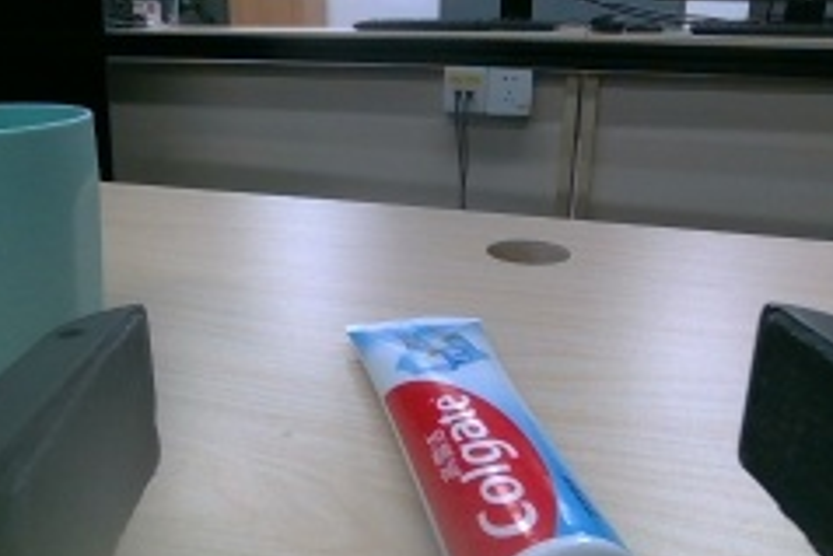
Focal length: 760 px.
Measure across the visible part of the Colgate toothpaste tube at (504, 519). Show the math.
Actual size ≈ 3.3 cm
Edge pixels: (442, 545), (578, 490)
Size in pixels = √((578 - 442)² + (545 - 490)²) = 147 px
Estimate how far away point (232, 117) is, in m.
1.59
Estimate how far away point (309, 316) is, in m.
0.36
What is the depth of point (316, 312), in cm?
36.4
